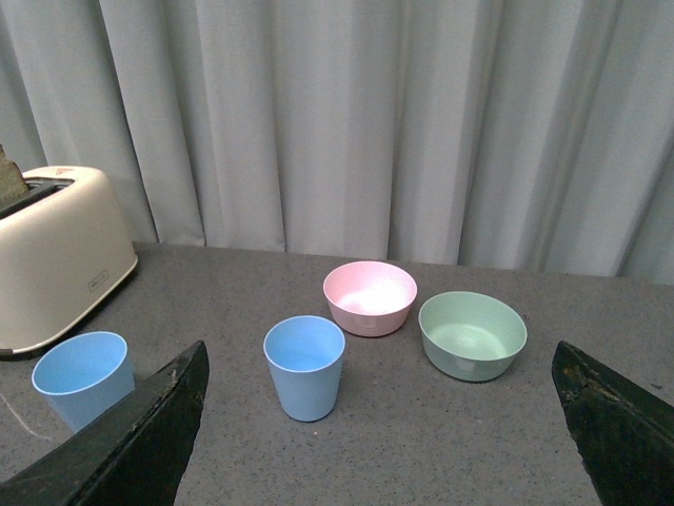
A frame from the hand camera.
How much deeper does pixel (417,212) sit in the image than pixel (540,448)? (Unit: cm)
26.5
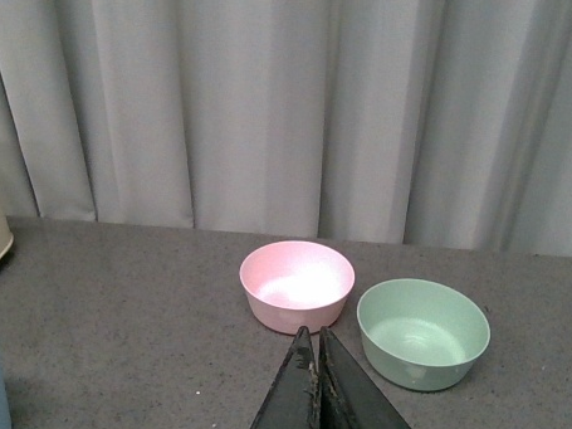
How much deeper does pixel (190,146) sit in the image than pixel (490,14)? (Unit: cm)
8.9
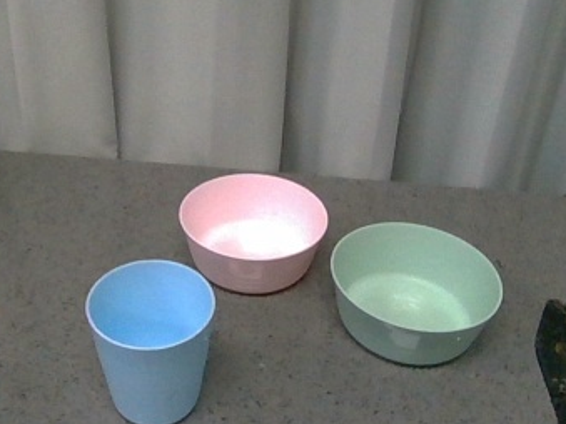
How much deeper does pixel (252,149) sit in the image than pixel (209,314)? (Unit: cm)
26.7
